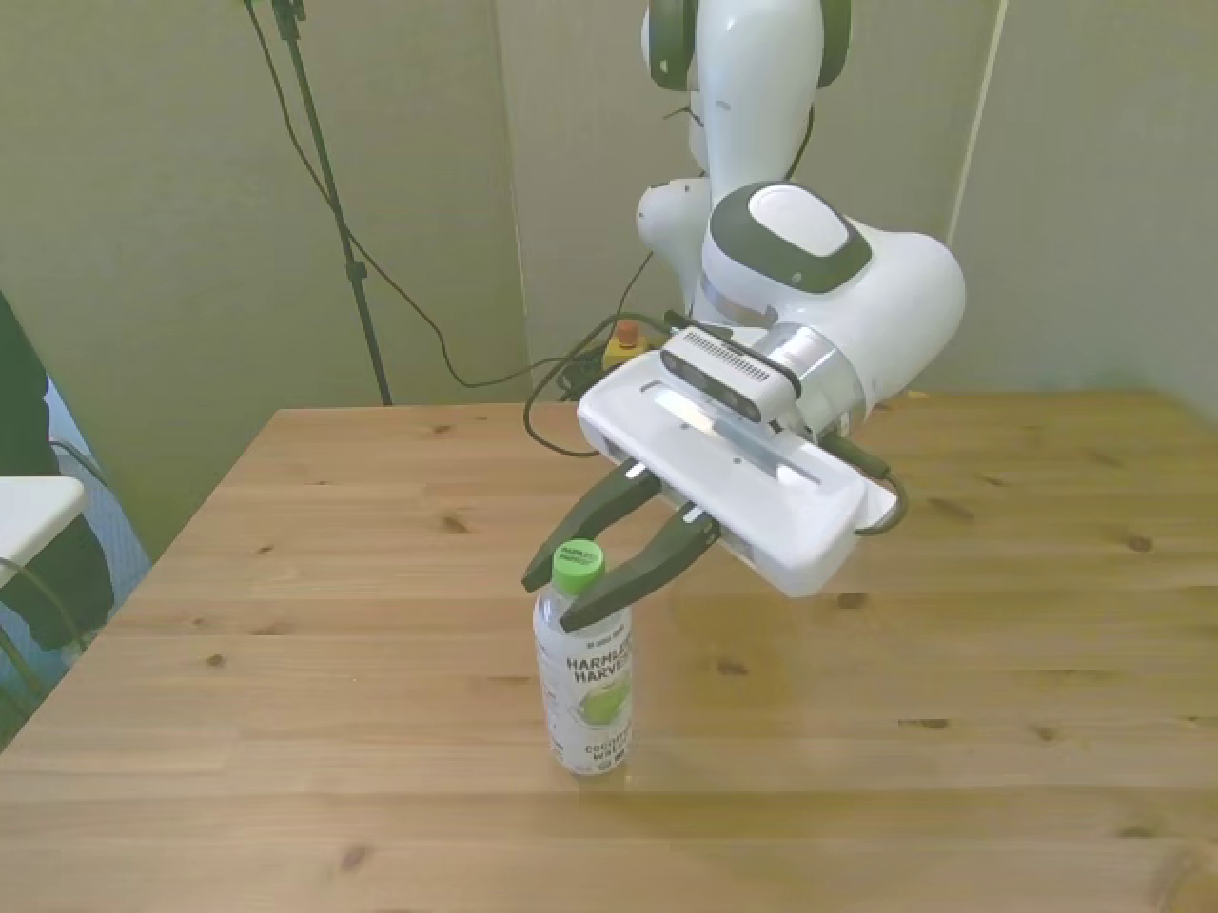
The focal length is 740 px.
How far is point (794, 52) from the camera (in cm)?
58.6
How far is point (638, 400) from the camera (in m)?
0.49
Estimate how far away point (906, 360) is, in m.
0.47
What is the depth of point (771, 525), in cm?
39.8
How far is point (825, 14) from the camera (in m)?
0.59
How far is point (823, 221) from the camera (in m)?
0.48
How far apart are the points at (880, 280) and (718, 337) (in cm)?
10.7
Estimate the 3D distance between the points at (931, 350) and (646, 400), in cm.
18.7
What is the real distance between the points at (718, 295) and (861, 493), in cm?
18.4
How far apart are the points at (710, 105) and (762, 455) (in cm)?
35.7
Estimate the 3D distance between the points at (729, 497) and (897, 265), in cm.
19.6
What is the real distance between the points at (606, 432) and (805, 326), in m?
0.14
